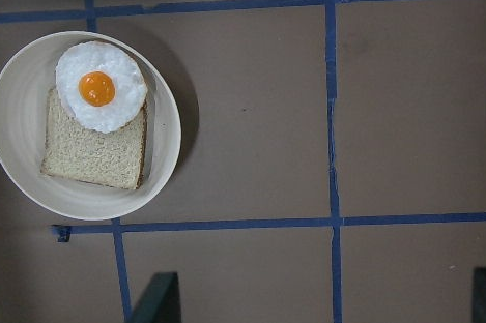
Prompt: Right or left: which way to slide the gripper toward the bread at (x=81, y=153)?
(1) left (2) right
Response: (1)

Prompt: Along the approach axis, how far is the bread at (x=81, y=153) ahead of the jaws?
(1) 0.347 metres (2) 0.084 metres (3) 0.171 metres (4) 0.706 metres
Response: (1)

